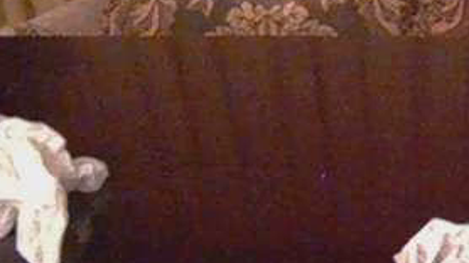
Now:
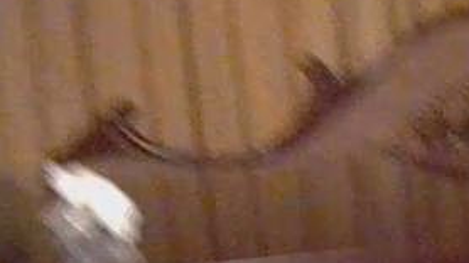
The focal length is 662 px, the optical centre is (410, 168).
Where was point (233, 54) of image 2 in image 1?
out of view
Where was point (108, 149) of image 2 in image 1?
out of view
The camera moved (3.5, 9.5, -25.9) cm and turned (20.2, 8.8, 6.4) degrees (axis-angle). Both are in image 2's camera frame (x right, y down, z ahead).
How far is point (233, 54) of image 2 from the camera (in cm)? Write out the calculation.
In image 1: out of view, so can't triangulate
Depth by eye: about 243.1 cm
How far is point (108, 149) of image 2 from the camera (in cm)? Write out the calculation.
In image 1: out of view, so can't triangulate
Depth by eye: about 191.9 cm
